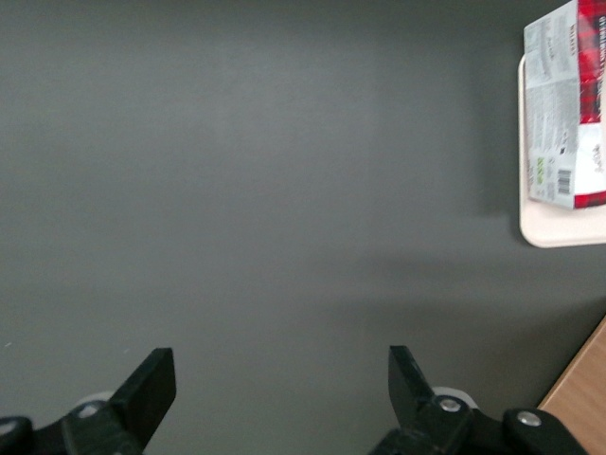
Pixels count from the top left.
What's the camera's distance to the spot at pixel (472, 291) in mm? A rough figure will do. Answer in JSON. Answer: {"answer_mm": 525}
Please determine how far apart the spot at pixel (576, 406) and the spot at pixel (95, 180) are. Measure in mm. A rough figure will do. Answer in JSON. Answer: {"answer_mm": 744}
Depth of the spot at pixel (343, 275) from the viewer in mm? A rough figure will do. Answer in JSON. Answer: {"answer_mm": 539}
Could you tell me how far apart the spot at pixel (291, 194) and the spot at pixel (247, 298) really are in mm? A rough figure will do. Answer in JSON. Answer: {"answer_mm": 171}
Is it more than 230 mm from the camera to the spot at pixel (291, 194)? Answer in JSON. Answer: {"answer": true}
